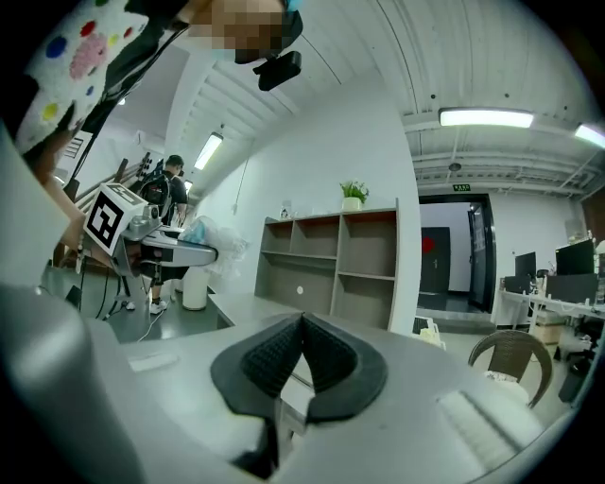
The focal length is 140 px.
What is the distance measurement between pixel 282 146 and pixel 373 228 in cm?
134.1

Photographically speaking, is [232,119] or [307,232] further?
[232,119]

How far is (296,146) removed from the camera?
123.6 cm

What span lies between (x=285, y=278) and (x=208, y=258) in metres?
0.867

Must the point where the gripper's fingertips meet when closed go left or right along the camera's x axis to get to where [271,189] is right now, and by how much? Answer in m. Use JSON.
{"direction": "left", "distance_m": 0.285}

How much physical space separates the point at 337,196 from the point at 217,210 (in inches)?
92.00

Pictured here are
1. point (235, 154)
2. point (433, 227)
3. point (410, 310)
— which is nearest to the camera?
point (410, 310)

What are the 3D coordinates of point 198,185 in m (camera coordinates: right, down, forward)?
(-3.184, -1.721, 3.731)

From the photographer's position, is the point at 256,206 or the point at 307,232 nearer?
the point at 307,232

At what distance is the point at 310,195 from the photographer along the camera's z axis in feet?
3.278

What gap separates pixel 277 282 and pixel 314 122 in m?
1.496

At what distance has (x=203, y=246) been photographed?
17.3 cm

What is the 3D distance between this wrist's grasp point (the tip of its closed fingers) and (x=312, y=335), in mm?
25

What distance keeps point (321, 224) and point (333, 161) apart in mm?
478

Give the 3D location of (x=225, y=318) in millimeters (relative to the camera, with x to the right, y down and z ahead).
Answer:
(-362, 367, 587)

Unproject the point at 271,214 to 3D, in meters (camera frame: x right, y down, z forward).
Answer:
(-0.268, -0.243, 1.260)

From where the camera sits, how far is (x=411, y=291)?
0.519 meters

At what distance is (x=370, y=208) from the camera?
712mm

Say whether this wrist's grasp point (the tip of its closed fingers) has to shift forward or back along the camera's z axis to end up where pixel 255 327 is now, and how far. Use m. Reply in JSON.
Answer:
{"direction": "back", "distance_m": 0.028}

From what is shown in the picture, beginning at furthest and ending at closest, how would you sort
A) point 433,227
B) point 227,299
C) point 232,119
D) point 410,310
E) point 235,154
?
point 433,227 > point 235,154 > point 232,119 > point 227,299 > point 410,310

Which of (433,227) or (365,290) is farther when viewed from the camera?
(433,227)

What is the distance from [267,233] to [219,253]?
927 mm

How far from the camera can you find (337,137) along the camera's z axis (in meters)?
0.943

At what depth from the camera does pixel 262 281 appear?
1044mm

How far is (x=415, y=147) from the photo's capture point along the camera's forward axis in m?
1.589

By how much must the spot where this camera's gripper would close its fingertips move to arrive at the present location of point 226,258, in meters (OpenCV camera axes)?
(-0.099, -0.028, 0.081)

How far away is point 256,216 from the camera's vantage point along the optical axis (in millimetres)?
1423
